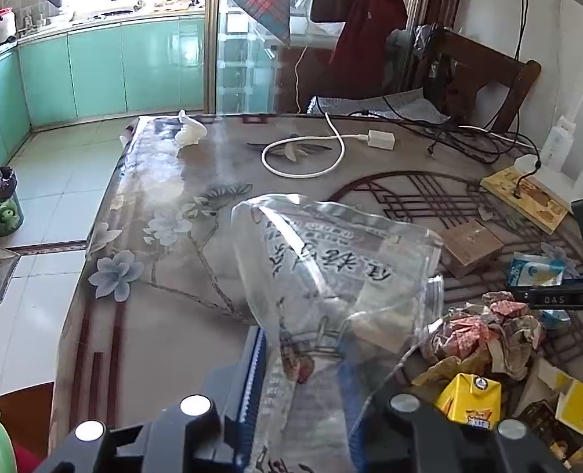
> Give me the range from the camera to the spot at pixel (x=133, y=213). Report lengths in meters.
~0.401 meters.
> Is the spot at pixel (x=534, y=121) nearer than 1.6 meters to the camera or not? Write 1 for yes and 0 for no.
1
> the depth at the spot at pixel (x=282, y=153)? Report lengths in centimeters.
~53.6 centimeters.
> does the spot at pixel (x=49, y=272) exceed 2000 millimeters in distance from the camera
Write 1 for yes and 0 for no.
0
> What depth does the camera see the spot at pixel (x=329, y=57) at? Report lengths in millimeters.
~1030 millimeters.
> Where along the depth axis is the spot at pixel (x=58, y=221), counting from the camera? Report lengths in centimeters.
~147.4 centimeters.
